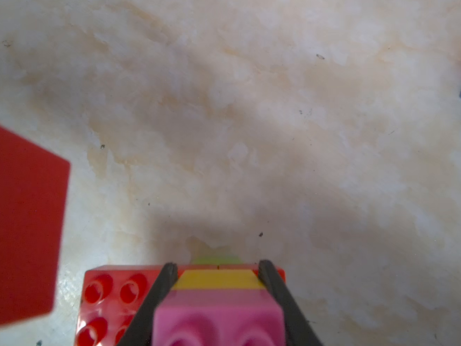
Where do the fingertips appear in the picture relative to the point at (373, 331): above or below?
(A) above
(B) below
A

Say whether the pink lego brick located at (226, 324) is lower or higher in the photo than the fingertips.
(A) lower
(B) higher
A

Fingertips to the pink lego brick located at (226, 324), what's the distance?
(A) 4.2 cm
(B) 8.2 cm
A

